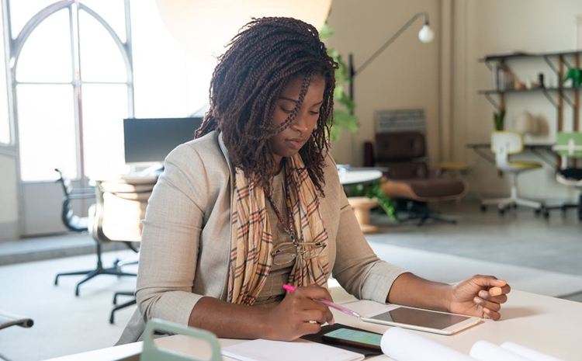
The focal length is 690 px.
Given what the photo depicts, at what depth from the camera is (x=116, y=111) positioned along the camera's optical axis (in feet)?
23.5

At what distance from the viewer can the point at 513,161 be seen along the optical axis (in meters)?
8.79

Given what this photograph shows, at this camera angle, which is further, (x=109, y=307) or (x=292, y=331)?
(x=109, y=307)

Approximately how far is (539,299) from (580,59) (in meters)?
7.82

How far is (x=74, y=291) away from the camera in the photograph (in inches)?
191

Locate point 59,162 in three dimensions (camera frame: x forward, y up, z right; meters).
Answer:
(6.95, 0.18, -2.33)

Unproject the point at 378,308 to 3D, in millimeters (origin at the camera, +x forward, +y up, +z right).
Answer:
(1543, -286, 195)

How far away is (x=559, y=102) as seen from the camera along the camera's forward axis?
28.6 feet

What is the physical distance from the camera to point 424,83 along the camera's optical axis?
965 cm

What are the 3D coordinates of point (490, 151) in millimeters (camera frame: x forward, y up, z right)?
(9516, 395, 2749)

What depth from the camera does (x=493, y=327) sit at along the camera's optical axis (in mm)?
1363

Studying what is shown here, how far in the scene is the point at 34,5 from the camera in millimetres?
6695

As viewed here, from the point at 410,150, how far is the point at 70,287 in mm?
5071

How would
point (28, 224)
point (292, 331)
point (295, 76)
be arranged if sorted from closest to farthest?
point (292, 331)
point (295, 76)
point (28, 224)

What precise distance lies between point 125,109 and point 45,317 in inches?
135

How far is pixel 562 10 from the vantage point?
8.61m

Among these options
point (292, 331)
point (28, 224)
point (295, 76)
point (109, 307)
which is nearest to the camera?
point (292, 331)

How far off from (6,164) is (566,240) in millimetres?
5342

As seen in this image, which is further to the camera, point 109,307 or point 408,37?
point 408,37

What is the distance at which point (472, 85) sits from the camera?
9.66 metres

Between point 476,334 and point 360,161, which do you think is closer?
point 476,334

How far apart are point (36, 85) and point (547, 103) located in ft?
20.2

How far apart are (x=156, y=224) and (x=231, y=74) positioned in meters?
0.37
